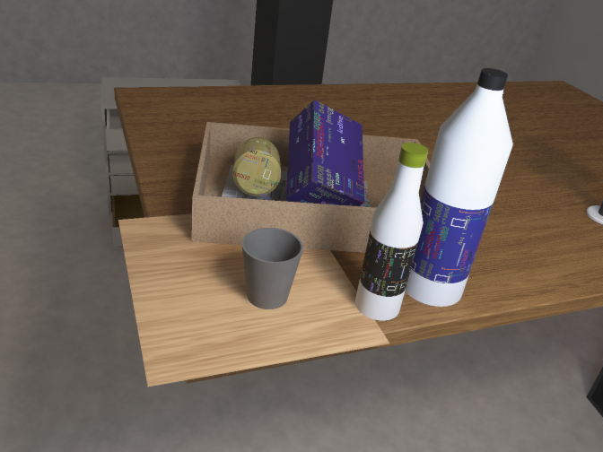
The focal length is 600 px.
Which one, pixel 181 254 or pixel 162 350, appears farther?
pixel 181 254

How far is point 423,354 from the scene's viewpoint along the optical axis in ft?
6.766

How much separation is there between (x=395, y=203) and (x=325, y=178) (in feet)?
0.605

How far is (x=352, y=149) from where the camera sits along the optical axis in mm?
917

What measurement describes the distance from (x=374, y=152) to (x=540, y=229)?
31.5 centimetres

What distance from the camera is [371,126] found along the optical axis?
130.7 centimetres

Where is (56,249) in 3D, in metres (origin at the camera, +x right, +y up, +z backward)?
(-0.955, -0.092, -2.317)

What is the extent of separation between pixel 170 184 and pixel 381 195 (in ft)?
1.193

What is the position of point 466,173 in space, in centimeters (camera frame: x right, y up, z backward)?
(19.3, 6.2, -69.9)

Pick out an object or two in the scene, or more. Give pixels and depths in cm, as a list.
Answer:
- bottle (460, 192): 71.3 cm

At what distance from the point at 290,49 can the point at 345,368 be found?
3.646 feet

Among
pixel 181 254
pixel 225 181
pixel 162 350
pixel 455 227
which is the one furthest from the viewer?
pixel 225 181

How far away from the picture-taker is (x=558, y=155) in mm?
1288

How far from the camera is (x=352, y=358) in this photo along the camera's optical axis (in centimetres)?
200.8

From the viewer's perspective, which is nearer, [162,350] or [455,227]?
[162,350]

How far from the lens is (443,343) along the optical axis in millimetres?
2120

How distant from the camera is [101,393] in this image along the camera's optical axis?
5.805 ft

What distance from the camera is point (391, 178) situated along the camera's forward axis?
110.0 cm
